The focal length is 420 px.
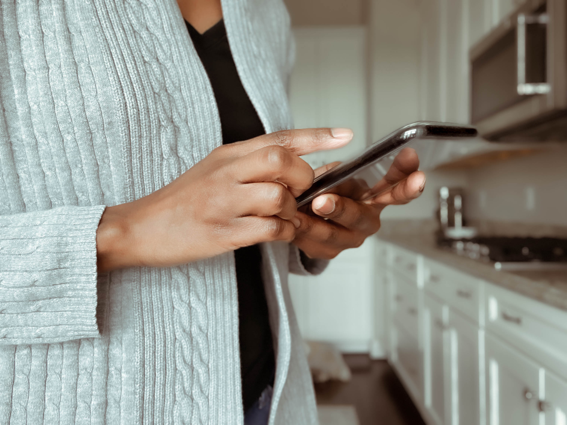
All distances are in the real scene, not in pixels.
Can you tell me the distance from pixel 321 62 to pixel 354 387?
224 centimetres

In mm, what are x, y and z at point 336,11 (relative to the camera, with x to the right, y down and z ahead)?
(442, -1664, 3514)

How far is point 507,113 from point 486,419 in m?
1.05

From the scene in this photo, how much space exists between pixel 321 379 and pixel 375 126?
5.61ft

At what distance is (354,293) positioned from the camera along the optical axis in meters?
3.10

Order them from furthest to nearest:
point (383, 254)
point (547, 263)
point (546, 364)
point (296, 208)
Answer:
point (383, 254) > point (547, 263) > point (546, 364) > point (296, 208)

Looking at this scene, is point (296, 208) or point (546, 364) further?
point (546, 364)

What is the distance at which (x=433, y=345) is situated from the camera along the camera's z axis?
1.82m

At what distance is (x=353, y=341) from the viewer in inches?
121

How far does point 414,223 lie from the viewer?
303 centimetres

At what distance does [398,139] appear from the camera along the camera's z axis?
12.7 inches

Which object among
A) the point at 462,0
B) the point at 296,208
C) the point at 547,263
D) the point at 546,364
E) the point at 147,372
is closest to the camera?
the point at 296,208

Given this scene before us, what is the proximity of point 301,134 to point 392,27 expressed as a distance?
301cm

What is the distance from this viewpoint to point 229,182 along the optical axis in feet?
1.04

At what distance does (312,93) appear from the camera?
10.3ft

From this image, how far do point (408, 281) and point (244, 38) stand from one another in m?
1.85

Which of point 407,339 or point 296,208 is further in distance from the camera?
point 407,339

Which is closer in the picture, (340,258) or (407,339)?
(407,339)

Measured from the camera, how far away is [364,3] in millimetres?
3428

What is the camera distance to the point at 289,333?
49 cm

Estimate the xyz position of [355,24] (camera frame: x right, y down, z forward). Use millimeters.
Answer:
(591, -1551, 3510)

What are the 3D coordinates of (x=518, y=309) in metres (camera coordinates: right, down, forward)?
(0.59, 0.24, 1.07)

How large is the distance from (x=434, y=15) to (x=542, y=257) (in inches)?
77.0
